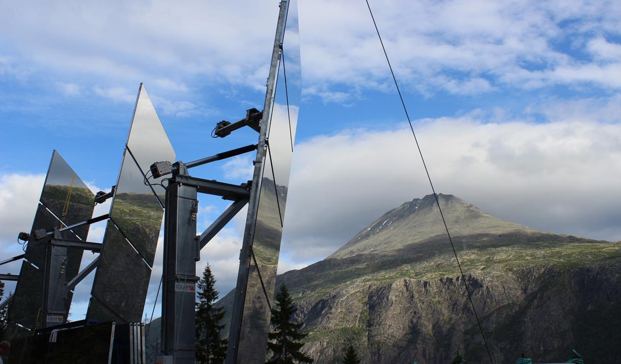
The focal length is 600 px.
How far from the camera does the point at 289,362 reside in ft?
216

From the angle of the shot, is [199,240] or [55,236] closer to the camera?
[199,240]

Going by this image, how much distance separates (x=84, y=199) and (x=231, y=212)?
1393cm

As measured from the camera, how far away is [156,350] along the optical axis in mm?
10672

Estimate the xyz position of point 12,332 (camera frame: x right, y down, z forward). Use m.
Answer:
(-10.72, 5.43, 21.61)

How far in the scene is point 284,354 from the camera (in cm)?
6719

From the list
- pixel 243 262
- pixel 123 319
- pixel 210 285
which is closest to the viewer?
pixel 243 262

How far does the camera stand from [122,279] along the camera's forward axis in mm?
15656

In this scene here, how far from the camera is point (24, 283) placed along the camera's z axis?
22062mm

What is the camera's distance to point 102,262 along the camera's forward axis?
1513 cm

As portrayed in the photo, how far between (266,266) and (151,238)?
22.8 ft

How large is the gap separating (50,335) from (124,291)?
5.75m

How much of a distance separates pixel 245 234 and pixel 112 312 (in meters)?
7.96

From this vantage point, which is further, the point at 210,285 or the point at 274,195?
the point at 210,285

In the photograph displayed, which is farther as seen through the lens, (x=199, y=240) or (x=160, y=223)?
(x=160, y=223)

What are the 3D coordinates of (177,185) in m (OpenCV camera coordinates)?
(-2.38, 0.05, 10.76)

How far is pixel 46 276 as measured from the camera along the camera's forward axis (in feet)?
63.3

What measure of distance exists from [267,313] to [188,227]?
2074 millimetres

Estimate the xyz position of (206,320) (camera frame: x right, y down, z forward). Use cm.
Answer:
(-1155, 1536, 6656)

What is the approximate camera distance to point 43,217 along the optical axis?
2294 centimetres

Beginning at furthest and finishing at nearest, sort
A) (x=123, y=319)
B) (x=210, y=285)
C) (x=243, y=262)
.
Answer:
1. (x=210, y=285)
2. (x=123, y=319)
3. (x=243, y=262)

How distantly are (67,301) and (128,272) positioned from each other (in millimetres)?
5405

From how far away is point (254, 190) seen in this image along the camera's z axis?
9.52 m
